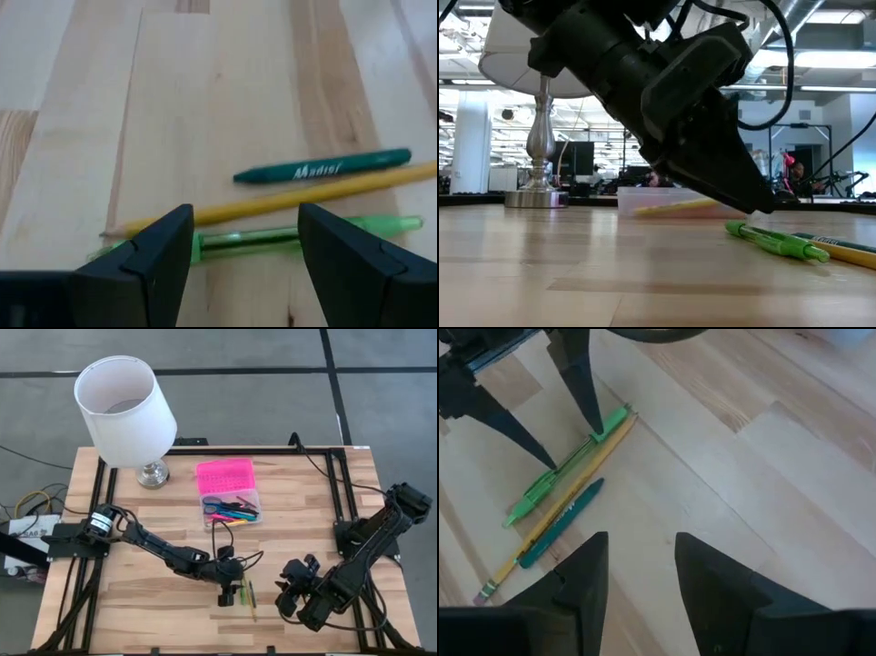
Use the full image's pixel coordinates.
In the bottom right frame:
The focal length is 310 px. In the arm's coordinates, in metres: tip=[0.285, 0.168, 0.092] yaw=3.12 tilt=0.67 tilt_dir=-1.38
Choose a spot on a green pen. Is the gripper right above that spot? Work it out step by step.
Green pen: pixel (567, 465)
Where the gripper would land: (655, 563)
Error right in the picture: about -0.068 m
Error up in the picture: about 0.078 m
Picture right, in the arm's axes = (cos(yaw), sin(yaw)) = (cos(3.12), sin(3.12)) = (-1.000, 0.022)
Picture up, in the arm's axes = (-sin(yaw), cos(yaw)) = (-0.022, -1.000)
Move = error right * picture right + error up * picture up = -0.068 * (-1.000, 0.022) + 0.078 * (-0.022, -1.000) = (0.066, -0.079) m
Target = tip + move = (0.285, 0.168) + (0.066, -0.079) = (0.351, 0.089) m
Distance to move = sqrt(0.066^2 + (-0.079)^2) = 0.103 m
Lined up (within 0.02 m)? 0.103 >= 0.02, so no
